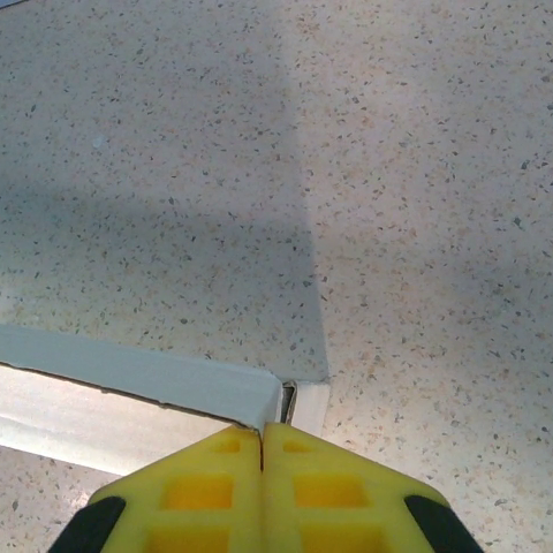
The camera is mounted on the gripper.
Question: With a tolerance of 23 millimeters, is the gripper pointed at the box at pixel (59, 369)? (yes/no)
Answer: no

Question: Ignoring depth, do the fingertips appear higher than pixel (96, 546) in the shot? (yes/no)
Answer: yes

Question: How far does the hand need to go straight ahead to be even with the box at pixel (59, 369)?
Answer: 2.1 centimeters

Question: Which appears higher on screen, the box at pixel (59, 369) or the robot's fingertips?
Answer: the box at pixel (59, 369)

